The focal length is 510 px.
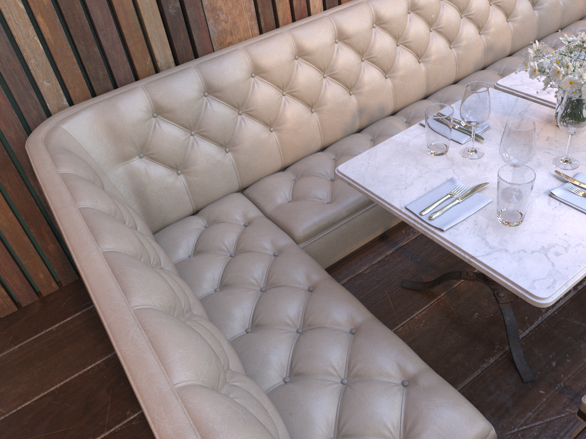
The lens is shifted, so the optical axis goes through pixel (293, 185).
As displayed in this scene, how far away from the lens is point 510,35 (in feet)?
9.85

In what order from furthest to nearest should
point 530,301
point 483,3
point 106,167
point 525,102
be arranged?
point 483,3 → point 106,167 → point 525,102 → point 530,301

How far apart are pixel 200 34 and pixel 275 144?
0.60 meters

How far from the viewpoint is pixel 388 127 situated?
2.57 m

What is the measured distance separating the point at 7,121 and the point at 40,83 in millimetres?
198

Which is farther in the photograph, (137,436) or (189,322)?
(137,436)

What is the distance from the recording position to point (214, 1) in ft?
7.37

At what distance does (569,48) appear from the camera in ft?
5.43

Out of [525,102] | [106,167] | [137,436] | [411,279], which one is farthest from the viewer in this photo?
[411,279]

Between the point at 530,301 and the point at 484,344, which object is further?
the point at 484,344

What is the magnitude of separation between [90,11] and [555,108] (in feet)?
5.89

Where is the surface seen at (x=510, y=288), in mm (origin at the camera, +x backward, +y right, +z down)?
(-1241, 532, 253)

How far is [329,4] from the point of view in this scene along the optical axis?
257 centimetres

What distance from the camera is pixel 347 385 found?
150cm

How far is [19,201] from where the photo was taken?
7.01 ft

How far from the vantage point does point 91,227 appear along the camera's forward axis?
1.35 m

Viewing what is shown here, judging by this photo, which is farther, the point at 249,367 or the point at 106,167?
the point at 106,167

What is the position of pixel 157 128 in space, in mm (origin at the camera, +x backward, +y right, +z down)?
(-2091, -561, -234)

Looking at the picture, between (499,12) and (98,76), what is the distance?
2230 millimetres

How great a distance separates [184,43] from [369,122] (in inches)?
39.8

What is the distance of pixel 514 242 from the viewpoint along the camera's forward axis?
134 cm

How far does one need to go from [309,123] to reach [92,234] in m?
1.33

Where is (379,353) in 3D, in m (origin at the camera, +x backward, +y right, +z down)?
(-1.53, 0.26, 0.51)
